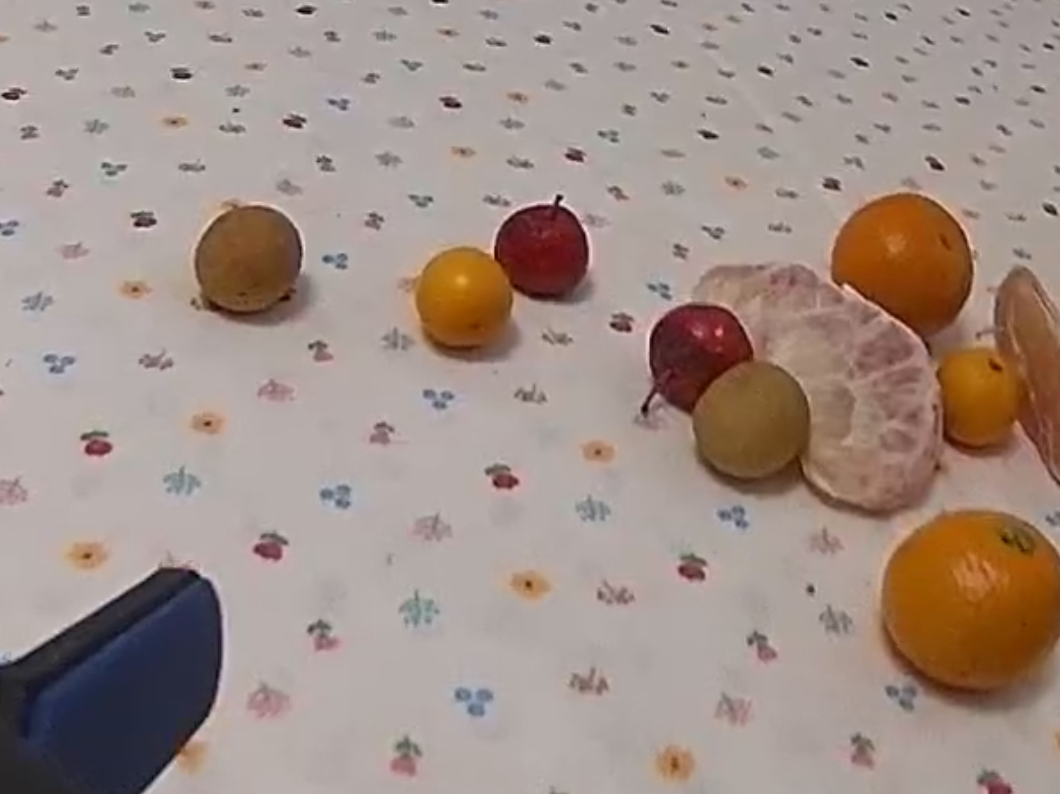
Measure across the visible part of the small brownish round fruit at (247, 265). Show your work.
Real size ~ 2.6 cm
Edges: (247, 204), (247, 313)
Apparent size = 313 - 204 = 109 px
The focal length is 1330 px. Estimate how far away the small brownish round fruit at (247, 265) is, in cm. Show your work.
Depth = focal length * real size / apparent size = 1330 * 2.6 / 109 = 31.7 cm
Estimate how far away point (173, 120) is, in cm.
38.5
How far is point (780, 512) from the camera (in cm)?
30.8
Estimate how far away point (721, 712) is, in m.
0.253
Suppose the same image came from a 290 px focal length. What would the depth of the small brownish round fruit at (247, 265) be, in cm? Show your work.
Depth = focal length * real size / apparent size = 290 * 2.6 / 109 = 6.9 cm
